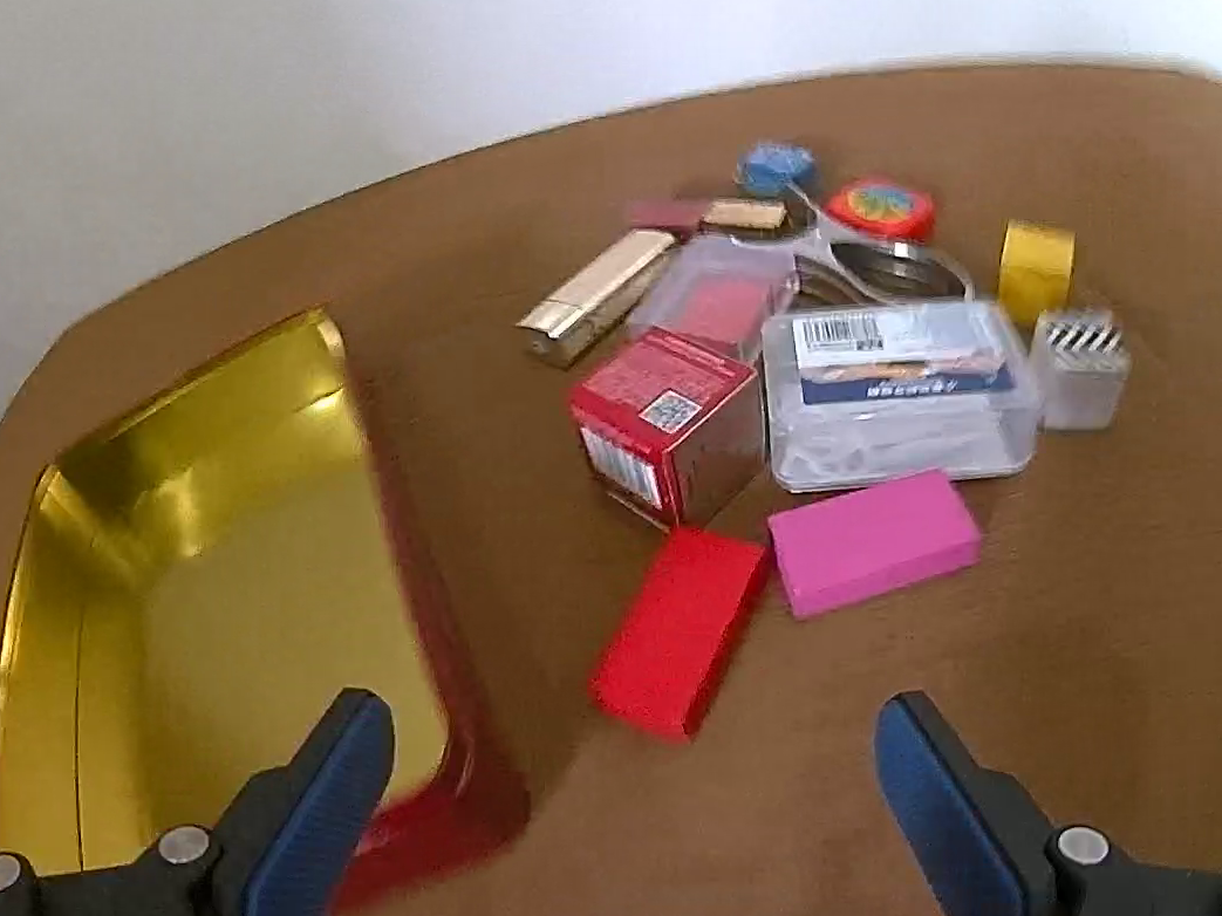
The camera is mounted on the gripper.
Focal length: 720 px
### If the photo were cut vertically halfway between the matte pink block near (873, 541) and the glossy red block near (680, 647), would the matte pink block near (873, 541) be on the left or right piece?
right

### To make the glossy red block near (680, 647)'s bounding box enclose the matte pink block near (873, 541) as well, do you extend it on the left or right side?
right

